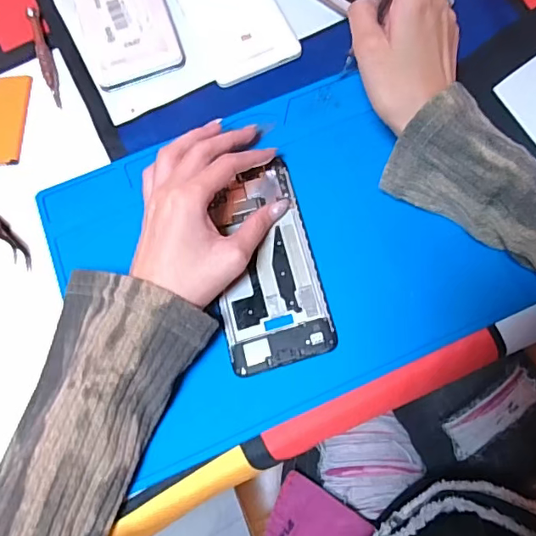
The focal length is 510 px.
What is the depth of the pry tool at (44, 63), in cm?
42.0
